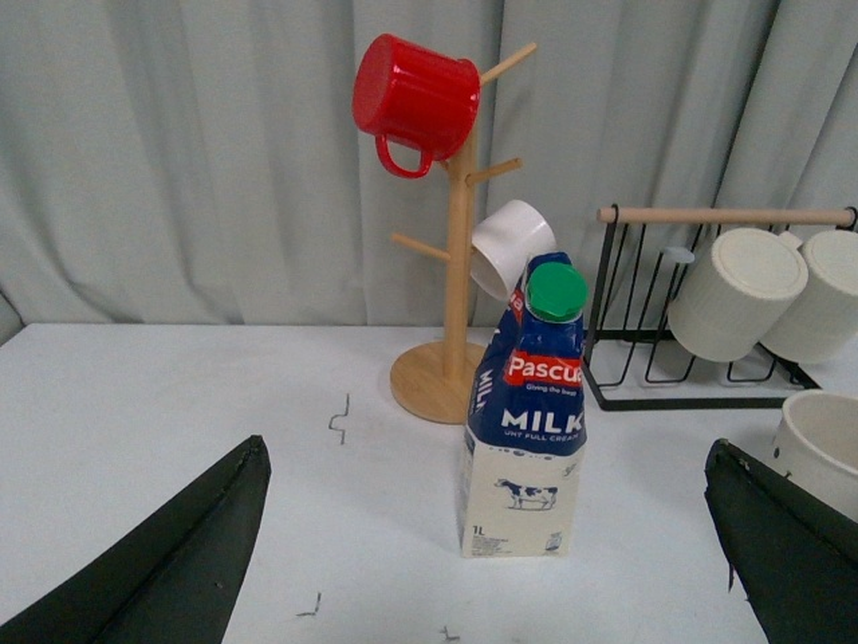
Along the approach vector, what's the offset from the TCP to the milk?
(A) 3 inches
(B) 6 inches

(B)

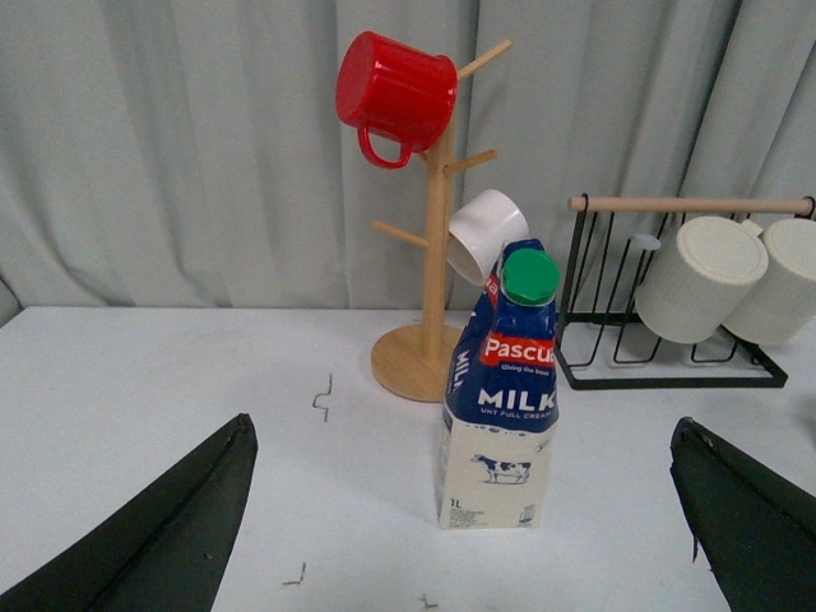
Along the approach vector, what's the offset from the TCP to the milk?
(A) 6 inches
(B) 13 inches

(A)

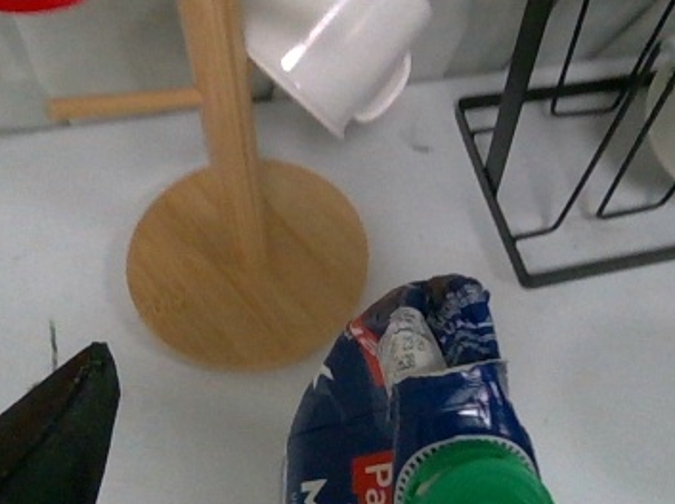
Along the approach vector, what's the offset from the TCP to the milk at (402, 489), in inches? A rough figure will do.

1 inch

